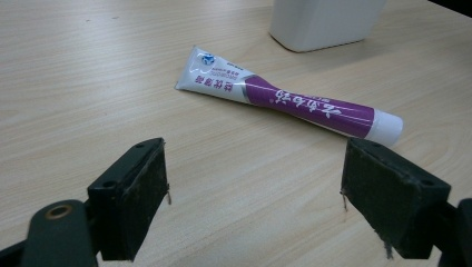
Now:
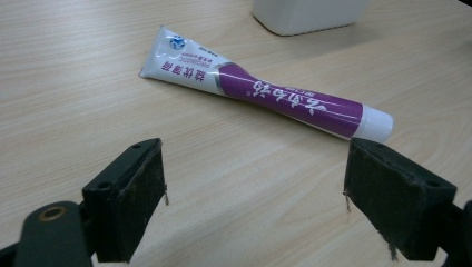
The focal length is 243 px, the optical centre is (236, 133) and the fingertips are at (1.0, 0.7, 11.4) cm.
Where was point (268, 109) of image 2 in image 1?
[289, 115]
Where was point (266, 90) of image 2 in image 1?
[287, 98]
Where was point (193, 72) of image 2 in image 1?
[222, 84]
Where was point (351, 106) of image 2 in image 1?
[363, 110]
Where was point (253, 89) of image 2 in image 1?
[275, 97]
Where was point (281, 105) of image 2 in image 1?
[300, 110]
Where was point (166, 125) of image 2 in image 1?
[199, 129]
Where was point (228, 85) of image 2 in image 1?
[253, 93]
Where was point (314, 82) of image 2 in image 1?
[329, 92]
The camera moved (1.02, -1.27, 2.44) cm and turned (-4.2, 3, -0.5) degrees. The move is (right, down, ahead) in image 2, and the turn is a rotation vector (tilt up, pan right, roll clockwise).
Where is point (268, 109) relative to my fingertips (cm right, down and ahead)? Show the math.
Match in image 1: (289, 115)
Lens distortion: small
With the camera's turn undone = (289, 115) rotated by (4.2, -3, 0.5) degrees = (276, 98)
Disparity in y = 98 - 109 = -11 px
Pixels from centre = 98 - 133 = -35 px
Depth = (focal length * move down - pixels from centre * move ahead) / disparity = (243 * (-1.27) - (-35) * 2.44) / (-11) = (-308.61 - (-85.4)) / (-11) = -223.21 / (-11) = 20.3 cm
Right of the camera = (x - centre x) * depth / focal length = (268 - 236) * 20.3 / 243 = 2.7 cm
Down from the camera = (y - centre y) * depth / focal length = (109 - 133) * 20.3 / 243 = -2.0 cm
From the fingertips = (right, down, depth) - fingertips = (2.7, -2.0, 20.3) - (1.0, 0.7, 11.4) = (1.7, -2.7, 8.9) cm
Between the fingers? no
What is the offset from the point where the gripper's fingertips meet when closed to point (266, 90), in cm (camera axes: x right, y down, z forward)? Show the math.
Match in image 1: (287, 98)
Lens distortion: small
With the camera's turn undone = (287, 98) rotated by (4.2, -3, 0.5) degrees = (275, 80)
Disparity in y = 80 - 90 = -10 px
Pixels from centre = 80 - 133 = -53 px
Depth = (focal length * move down - pixels from centre * move ahead) / disparity = (243 * (-1.27) - (-53) * 2.44) / (-10) = (-308.61 - (-129.32)) / (-10) = -179.29 / (-10) = 17.9 cm
Right of the camera = (x - centre x) * depth / focal length = (266 - 236) * 17.9 / 243 = 2.2 cm
Down from the camera = (y - centre y) * depth / focal length = (90 - 133) * 17.9 / 243 = -3.2 cm
From the fingertips = (right, down, depth) - fingertips = (2.2, -3.2, 17.9) - (1.0, 0.7, 11.4) = (1.2, -3.9, 6.5) cm
Between the fingers? no
